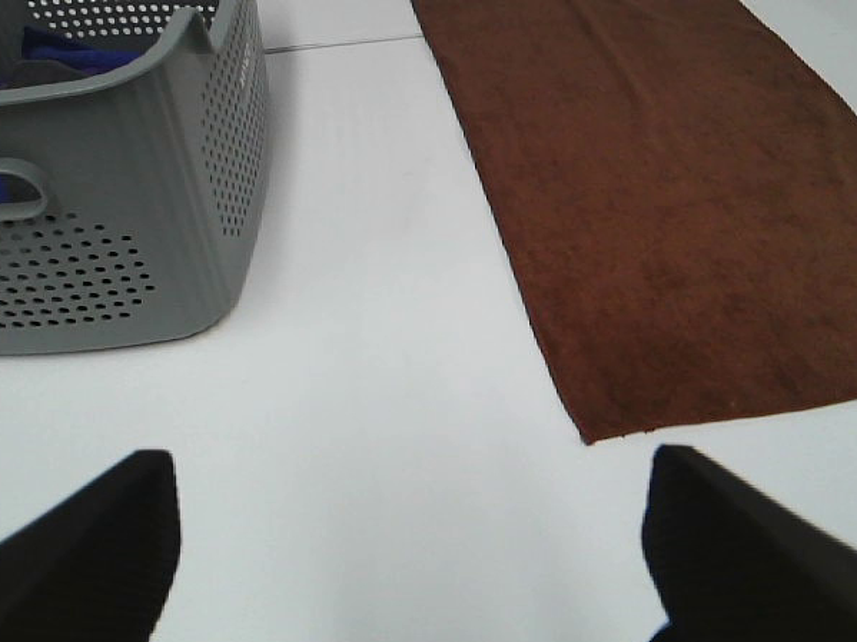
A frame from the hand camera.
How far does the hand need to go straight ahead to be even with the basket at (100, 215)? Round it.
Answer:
26 cm.
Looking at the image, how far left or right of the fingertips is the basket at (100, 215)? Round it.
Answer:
Left: 15 cm.
